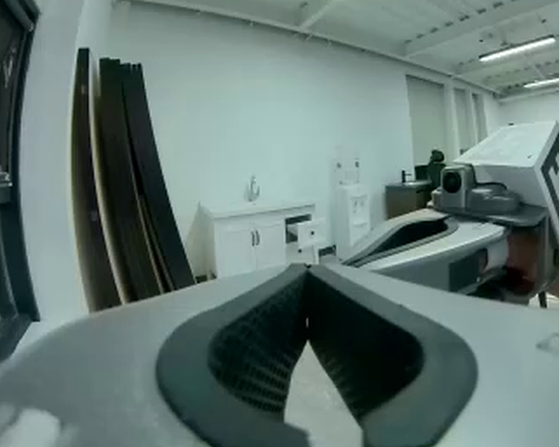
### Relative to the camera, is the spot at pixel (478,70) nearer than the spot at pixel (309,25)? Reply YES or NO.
NO

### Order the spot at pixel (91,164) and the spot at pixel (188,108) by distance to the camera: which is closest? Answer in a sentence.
Of the two, the spot at pixel (91,164) and the spot at pixel (188,108), the one nearest the camera is the spot at pixel (91,164).

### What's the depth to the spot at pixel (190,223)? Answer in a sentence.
In this image, the depth of the spot at pixel (190,223) is roughly 2.49 m.

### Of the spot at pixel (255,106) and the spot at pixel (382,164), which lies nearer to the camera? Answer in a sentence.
Of the spot at pixel (255,106) and the spot at pixel (382,164), the shallower in depth is the spot at pixel (255,106).

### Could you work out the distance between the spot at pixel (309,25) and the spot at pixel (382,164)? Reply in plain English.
Straight-line distance, the spot at pixel (309,25) to the spot at pixel (382,164): 2.12 m.

